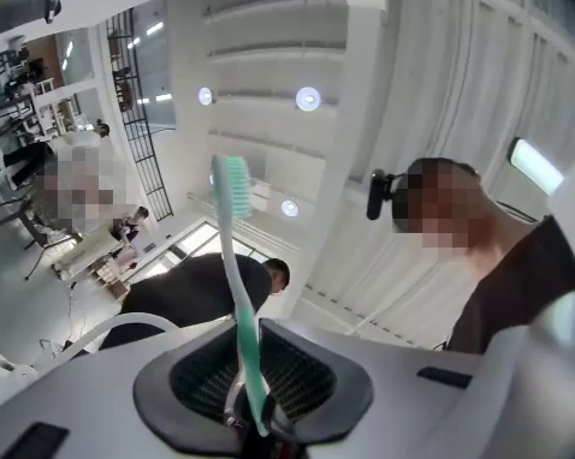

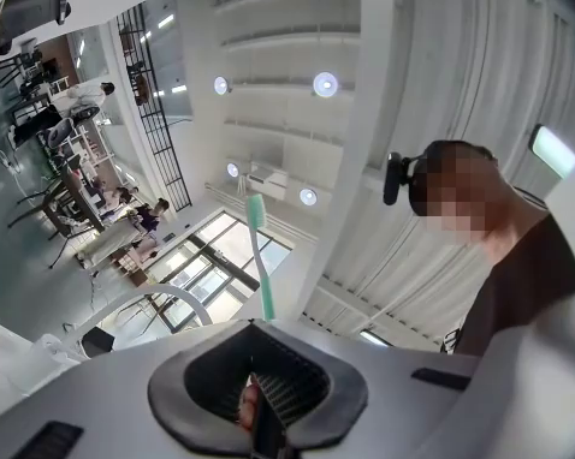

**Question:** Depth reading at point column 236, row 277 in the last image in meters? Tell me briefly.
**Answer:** It's 5.51m away.

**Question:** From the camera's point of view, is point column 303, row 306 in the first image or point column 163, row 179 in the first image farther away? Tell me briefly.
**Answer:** That's point column 163, row 179 in the first image.

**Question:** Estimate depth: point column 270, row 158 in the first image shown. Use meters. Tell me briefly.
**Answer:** That's 5.57m.

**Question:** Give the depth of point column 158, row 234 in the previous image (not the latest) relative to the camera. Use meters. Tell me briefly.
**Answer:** It's about 5.72m away.

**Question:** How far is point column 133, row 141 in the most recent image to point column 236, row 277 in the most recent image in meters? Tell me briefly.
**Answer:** ~5.24m

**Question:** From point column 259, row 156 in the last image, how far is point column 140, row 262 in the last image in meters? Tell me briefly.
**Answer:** My estimate is 5.64m.

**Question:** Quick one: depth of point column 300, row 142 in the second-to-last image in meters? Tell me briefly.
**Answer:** The depth is 4.97m.

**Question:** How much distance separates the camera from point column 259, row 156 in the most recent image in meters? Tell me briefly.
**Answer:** About 6.27m from the camera.

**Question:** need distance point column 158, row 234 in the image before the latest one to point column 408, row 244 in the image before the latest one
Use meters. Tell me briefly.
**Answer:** ~7.23m

